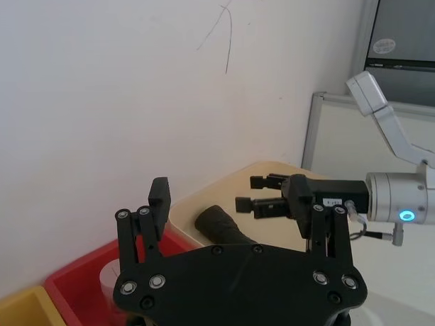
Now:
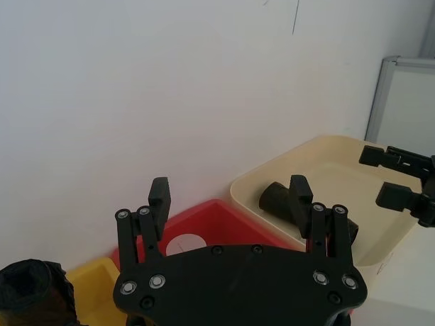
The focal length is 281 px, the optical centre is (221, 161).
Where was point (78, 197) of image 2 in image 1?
[9, 226]
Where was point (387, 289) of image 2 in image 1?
hidden
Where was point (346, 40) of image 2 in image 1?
[277, 79]
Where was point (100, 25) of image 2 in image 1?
[36, 67]
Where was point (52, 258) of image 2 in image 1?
out of view
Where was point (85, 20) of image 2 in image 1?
[21, 62]
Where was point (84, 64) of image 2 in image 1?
[20, 101]
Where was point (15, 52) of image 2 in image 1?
out of view
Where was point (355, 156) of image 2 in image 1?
hidden
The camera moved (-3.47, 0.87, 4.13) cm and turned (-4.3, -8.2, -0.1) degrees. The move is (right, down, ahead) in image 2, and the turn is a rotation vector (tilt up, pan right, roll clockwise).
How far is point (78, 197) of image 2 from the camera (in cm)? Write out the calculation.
Match in image 1: (9, 226)
Lens distortion: small
With the camera's turn undone = (9, 226) rotated by (4.3, 8.2, 0.1) degrees = (69, 199)
Disparity in x = 69 - 78 = -9 px, too small to triangulate
Depth: about 30.7 cm
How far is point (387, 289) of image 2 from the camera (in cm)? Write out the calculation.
Match in image 1: hidden, so can't triangulate
Depth: about 38.7 cm
